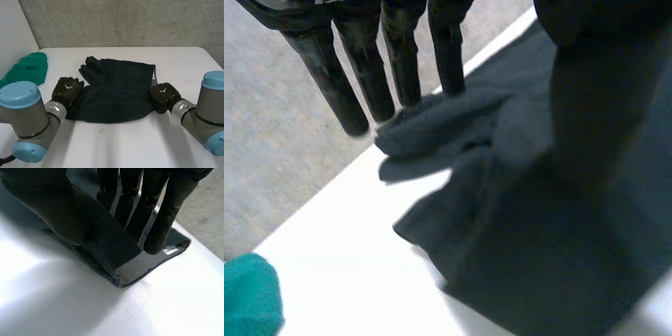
The z-distance from the camera to point (222, 268) is 481 mm.
The z-distance from the camera to the pale tag seen at (170, 251) is 348 mm.
The z-distance from the camera to point (74, 291) is 151 mm.
